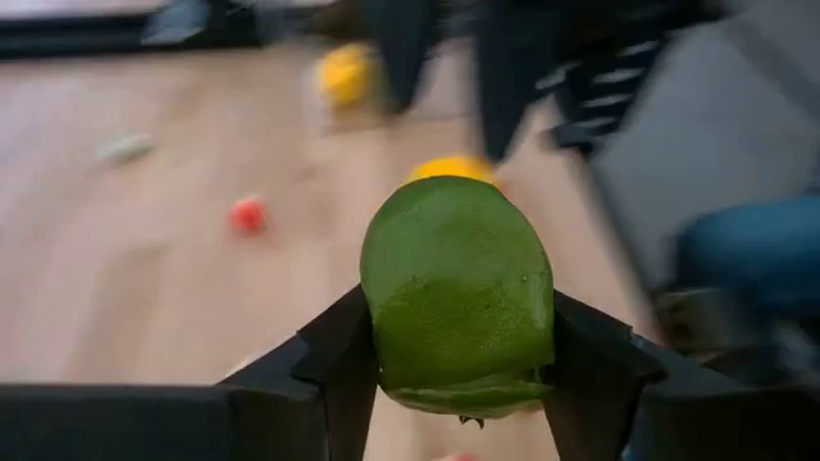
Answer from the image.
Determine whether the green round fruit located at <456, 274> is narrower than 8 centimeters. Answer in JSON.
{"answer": true}
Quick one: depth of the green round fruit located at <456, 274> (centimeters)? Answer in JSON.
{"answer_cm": 7.8}
